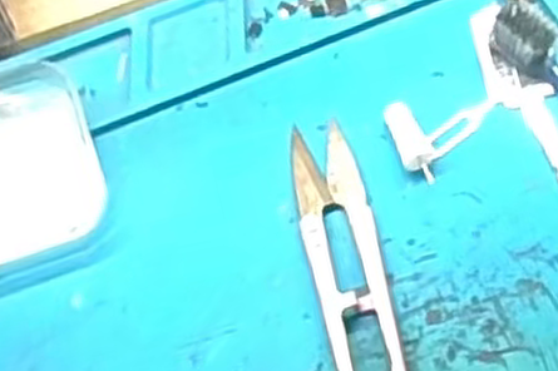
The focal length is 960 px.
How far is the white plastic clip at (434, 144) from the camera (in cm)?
32.3
